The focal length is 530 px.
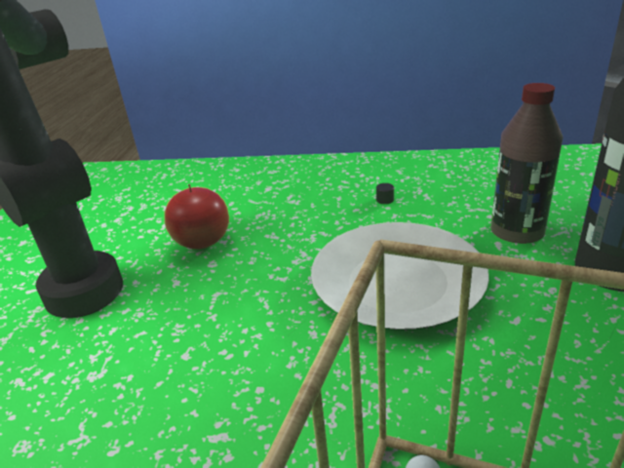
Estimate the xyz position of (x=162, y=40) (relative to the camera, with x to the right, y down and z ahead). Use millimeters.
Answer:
(-314, -406, 1109)

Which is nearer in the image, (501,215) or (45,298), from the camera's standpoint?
(45,298)

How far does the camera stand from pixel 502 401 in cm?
42.5

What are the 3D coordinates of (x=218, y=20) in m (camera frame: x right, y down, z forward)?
(-0.190, -0.434, 1.077)

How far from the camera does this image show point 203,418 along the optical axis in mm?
435

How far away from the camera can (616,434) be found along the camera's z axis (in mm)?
392

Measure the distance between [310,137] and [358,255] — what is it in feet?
2.13

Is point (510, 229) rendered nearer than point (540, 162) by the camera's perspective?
No

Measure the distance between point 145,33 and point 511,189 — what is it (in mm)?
859

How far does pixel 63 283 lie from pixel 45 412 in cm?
14.4

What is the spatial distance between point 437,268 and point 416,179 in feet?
0.71

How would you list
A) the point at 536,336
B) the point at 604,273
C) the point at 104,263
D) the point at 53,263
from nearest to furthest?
1. the point at 604,273
2. the point at 536,336
3. the point at 53,263
4. the point at 104,263

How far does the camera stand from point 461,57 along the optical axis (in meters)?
1.07

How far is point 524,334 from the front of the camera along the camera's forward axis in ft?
1.59

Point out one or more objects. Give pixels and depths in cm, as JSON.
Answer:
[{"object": "cylinder", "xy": [384, 193], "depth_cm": 69.3}, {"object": "plate", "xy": [406, 278], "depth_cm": 56.1}, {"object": "bottle", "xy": [526, 168], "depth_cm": 55.3}]

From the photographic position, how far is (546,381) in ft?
1.01

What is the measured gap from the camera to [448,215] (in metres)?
0.67

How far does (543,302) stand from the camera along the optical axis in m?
0.52
